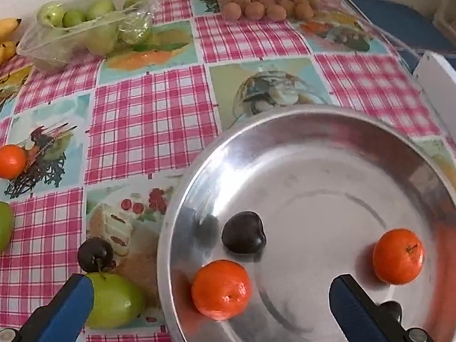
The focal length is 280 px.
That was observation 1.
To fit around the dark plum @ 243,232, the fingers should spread 1 inch.
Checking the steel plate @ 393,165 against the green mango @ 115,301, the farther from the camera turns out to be the steel plate.
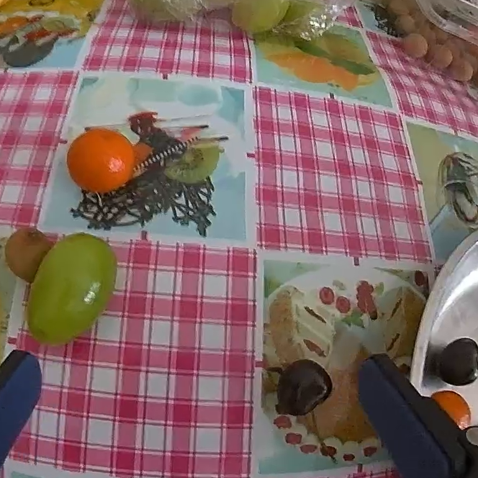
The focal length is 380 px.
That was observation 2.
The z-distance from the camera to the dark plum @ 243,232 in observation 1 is 7 inches.
